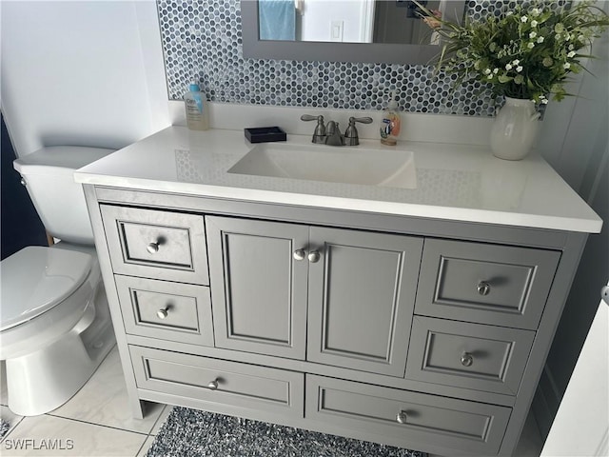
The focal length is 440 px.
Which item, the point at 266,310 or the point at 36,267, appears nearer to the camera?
the point at 266,310

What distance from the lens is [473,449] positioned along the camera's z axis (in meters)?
1.33

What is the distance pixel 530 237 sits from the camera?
993 millimetres

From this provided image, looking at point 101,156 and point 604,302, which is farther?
point 101,156

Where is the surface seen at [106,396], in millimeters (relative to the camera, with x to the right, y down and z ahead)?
(-746, 632, 1666)

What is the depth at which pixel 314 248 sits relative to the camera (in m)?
1.12

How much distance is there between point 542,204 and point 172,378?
3.96ft

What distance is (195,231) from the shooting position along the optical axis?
1172 mm

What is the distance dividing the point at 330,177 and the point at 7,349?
1134 millimetres

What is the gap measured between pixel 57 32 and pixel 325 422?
65.5 inches

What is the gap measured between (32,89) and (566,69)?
1849 millimetres

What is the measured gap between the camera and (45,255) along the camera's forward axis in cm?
162

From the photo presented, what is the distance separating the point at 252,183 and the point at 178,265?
1.12 feet

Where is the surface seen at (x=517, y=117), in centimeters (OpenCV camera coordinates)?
(59, -31, 124)

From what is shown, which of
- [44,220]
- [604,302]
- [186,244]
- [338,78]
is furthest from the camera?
[44,220]

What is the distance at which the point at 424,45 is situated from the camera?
1350 mm

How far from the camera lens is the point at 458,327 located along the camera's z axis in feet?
3.75

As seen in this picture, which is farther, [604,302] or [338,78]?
[338,78]

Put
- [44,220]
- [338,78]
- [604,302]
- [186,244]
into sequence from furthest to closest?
[44,220] > [338,78] > [186,244] > [604,302]

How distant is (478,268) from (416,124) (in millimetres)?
599

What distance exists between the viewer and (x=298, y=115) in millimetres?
1521

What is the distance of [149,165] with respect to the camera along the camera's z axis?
1.20 m

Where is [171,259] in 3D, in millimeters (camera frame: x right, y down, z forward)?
(-370, 86, 1235)
